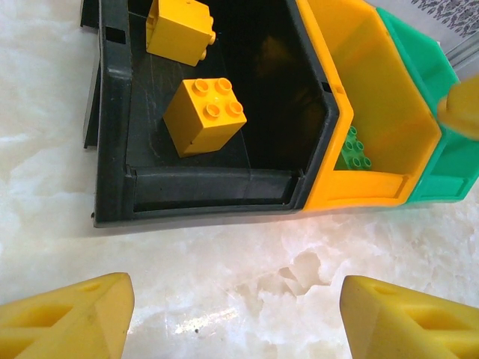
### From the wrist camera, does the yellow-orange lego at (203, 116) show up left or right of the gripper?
Left

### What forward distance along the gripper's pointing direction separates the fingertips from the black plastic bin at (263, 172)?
8.0cm

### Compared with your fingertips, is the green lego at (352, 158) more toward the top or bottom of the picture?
Top

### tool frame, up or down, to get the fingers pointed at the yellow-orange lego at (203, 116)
Up

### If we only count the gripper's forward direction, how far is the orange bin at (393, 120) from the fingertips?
18.0cm

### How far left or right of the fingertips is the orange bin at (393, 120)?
Right by 13.4cm

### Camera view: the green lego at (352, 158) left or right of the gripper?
Right

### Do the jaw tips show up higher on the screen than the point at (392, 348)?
Yes

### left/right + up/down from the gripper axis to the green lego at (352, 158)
Right by 9.8cm, down by 2.0cm

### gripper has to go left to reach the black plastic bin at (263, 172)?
No

